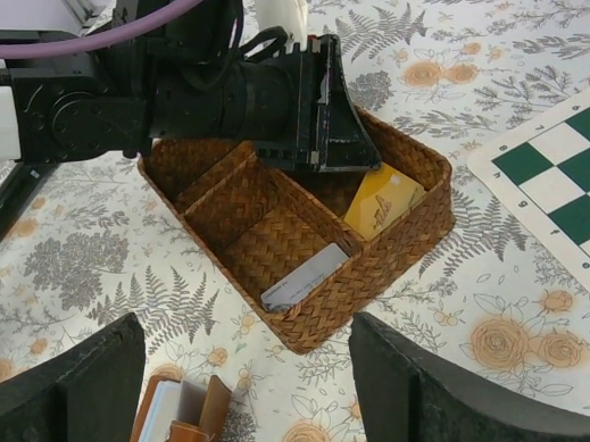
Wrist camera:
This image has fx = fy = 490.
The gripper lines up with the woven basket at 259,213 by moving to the right.
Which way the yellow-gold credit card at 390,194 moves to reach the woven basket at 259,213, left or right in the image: left.
